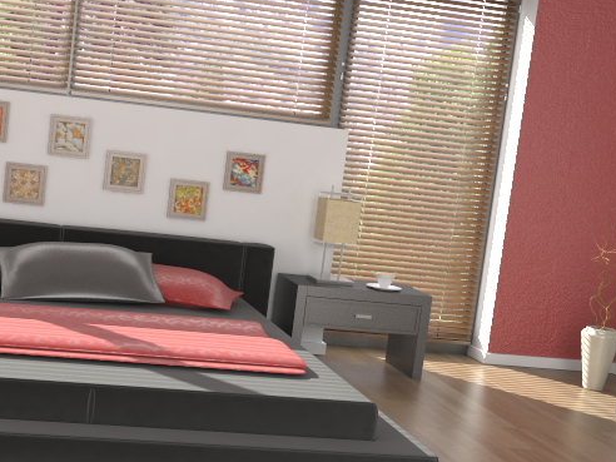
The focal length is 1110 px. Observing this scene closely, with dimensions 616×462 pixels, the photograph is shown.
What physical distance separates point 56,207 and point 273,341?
71.7 inches

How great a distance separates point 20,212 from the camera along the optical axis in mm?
5451

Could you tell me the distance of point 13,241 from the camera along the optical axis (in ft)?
17.3

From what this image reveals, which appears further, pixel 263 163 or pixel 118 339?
pixel 263 163

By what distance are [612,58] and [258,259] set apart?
91.7 inches

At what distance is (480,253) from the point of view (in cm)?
645

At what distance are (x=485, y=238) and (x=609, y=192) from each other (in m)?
0.72

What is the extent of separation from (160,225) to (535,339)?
2261 mm

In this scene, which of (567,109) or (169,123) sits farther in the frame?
(567,109)

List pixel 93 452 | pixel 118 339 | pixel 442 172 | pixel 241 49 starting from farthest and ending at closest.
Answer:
pixel 442 172 > pixel 241 49 > pixel 118 339 > pixel 93 452

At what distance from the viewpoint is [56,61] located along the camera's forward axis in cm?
570

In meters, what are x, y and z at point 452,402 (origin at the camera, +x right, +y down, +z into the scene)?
(0.67, 0.80, 5.20)

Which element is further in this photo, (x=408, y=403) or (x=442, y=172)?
(x=442, y=172)

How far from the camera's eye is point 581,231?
6.40 metres

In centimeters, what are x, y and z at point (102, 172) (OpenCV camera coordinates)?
(-104, -30, 554)

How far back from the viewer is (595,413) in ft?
17.6

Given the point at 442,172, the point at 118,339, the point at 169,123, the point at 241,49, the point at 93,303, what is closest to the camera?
the point at 118,339

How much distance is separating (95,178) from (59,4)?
96 cm

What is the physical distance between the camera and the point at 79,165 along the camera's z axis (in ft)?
18.1

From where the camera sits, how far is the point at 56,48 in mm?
5695

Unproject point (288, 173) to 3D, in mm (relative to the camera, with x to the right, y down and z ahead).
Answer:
(-104, -299, 5803)

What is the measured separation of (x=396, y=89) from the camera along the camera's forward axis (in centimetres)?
627

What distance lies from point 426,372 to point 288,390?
2338 millimetres
